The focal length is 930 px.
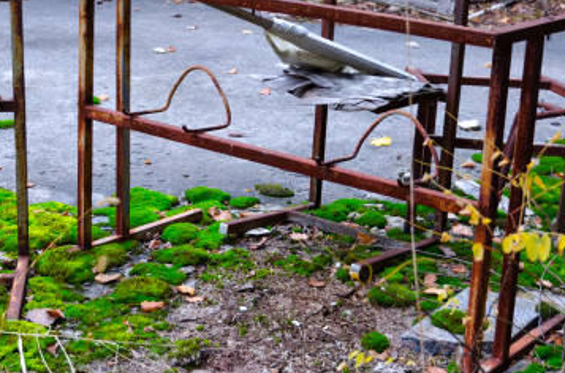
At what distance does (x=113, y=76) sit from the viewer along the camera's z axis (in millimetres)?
7472

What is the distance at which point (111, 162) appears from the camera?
570 centimetres

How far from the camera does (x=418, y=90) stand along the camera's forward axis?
3953mm

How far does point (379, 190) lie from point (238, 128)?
2.93 m

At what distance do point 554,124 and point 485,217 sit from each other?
4118 millimetres

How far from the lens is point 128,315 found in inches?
152

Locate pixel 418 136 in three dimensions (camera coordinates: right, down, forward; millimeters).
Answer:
(635, -234, 4424)

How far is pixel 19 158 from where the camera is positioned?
3912mm

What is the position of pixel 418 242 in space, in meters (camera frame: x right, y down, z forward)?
(0.67, 0.28, 4.65)

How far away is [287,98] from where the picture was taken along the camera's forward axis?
23.8ft

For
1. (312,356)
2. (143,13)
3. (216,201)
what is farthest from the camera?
(143,13)

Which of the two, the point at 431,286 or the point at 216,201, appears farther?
the point at 216,201

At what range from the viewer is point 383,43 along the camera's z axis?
8.82 m

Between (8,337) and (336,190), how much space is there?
2.44 meters

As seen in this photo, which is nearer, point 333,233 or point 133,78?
point 333,233

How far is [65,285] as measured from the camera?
4.12 meters

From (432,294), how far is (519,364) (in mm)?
615

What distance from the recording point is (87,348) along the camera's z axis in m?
3.56

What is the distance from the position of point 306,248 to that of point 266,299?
623mm

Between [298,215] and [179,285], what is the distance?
947 millimetres

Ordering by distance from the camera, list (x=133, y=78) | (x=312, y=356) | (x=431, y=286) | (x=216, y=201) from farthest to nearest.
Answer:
(x=133, y=78)
(x=216, y=201)
(x=431, y=286)
(x=312, y=356)

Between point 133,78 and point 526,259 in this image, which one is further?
point 133,78

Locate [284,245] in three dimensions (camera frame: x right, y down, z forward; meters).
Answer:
(0.01, 0.30, 4.66)
